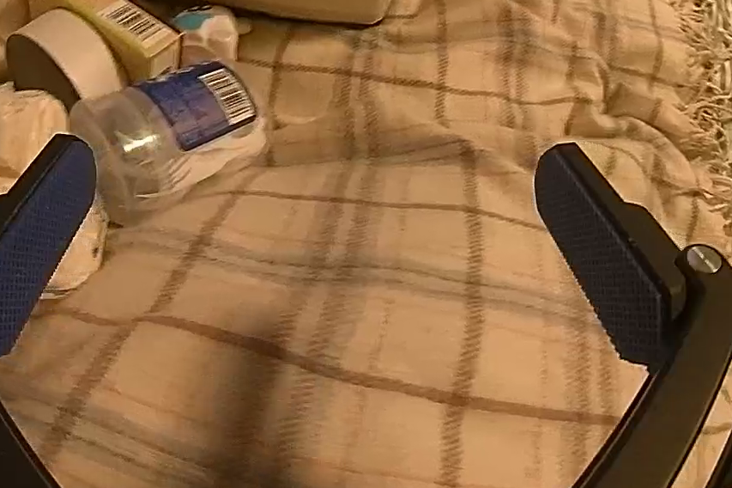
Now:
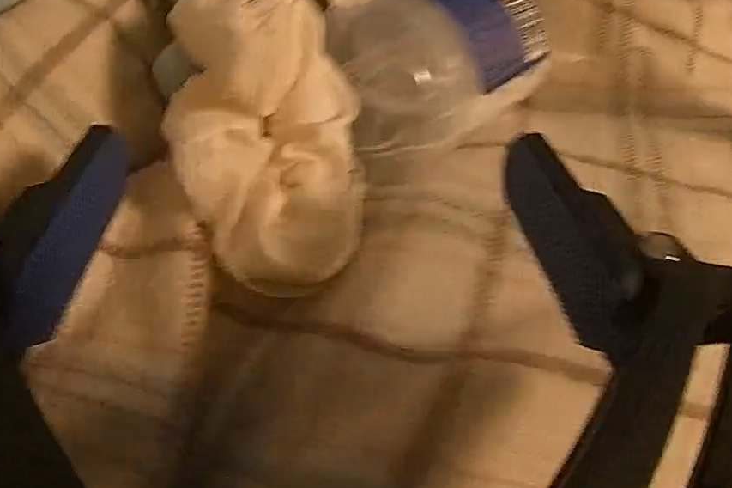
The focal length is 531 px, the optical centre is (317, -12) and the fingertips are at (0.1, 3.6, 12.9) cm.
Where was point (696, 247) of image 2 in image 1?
[379, 254]
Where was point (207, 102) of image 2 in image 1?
out of view
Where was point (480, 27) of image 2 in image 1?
[177, 102]
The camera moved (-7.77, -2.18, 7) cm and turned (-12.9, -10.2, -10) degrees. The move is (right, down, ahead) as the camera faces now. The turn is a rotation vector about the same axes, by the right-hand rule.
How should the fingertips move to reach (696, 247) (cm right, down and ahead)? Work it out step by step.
Same point in image 1: (379, 254)
Lens distortion: too large to triangulate
Estimated depth: about 12.4 cm
Right of the camera: about 12.3 cm
Down from the camera: about 8.4 cm
Offset = (right, down, depth) - fingertips = (12.3, 8.4, 12.4) - (0.1, 3.6, 12.9) = (12.2, 4.8, -0.5) cm
Would closing now pinch that exact spot? no
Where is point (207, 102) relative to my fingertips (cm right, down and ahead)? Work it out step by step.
Same point in image 1: out of view, so can't triangulate
Estimated depth: about 14.0 cm
Right of the camera = (x - centre x) * depth / focal length = (207 - 317) * 14.0 / 531 = -2.9 cm
Down from the camera = (y - centre y) * depth / focal length = (102 - (-12)) * 14.0 / 531 = 3.0 cm
Offset = (right, down, depth) - fingertips = (-2.9, 3.0, 14.0) - (0.1, 3.6, 12.9) = (-3.0, -0.6, 1.1) cm
Would closing now pinch that exact spot? maybe
